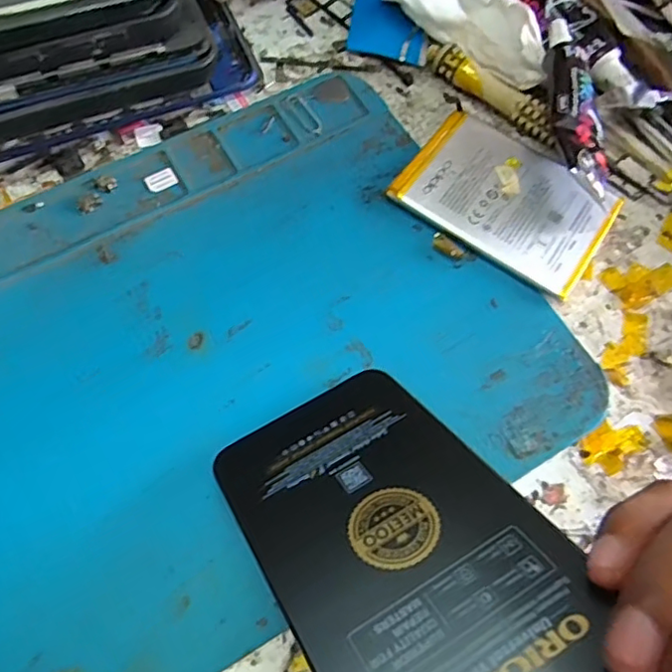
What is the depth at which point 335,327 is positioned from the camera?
0.232 metres

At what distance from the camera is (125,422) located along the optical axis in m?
0.212

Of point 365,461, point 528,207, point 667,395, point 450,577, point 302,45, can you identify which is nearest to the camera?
point 450,577

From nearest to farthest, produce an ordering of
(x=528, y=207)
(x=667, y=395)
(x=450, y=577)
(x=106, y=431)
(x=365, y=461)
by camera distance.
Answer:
(x=450, y=577)
(x=365, y=461)
(x=106, y=431)
(x=667, y=395)
(x=528, y=207)

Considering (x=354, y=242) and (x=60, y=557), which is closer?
(x=60, y=557)

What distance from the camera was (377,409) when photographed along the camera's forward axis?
0.202 meters

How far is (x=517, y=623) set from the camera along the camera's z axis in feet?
0.451

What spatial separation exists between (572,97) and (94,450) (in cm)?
24.5

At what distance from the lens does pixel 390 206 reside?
0.256m

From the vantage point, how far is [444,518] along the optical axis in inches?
6.43

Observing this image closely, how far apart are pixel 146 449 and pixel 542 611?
140 mm

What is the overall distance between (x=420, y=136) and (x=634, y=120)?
10.1 centimetres

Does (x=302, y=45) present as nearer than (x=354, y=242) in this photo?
No

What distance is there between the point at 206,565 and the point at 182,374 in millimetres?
70

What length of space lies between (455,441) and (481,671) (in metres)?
0.069

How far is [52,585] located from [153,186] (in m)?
0.161

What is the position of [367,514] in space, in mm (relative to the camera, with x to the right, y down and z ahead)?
(9, 52, 169)

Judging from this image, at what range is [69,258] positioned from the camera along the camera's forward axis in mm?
233

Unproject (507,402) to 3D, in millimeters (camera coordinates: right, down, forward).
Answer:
(65, 25, 225)

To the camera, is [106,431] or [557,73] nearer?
[106,431]

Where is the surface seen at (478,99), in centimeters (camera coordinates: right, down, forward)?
(6.8, -11.3, 28.4)

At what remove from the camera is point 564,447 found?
22.0 centimetres

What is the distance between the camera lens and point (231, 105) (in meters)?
0.272
